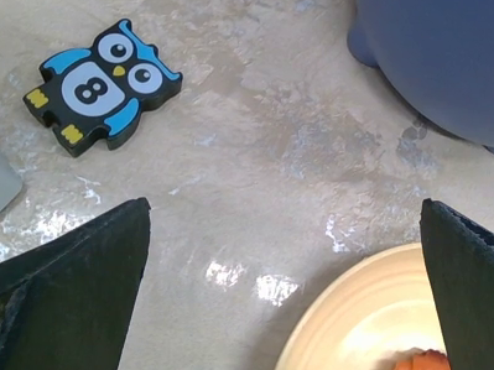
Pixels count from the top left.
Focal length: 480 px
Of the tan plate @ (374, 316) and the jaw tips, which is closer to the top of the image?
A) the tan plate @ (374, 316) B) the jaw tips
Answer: B
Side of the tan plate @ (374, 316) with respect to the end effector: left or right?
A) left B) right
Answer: B
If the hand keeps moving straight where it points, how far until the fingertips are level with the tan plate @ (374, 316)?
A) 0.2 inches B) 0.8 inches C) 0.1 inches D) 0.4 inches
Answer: B
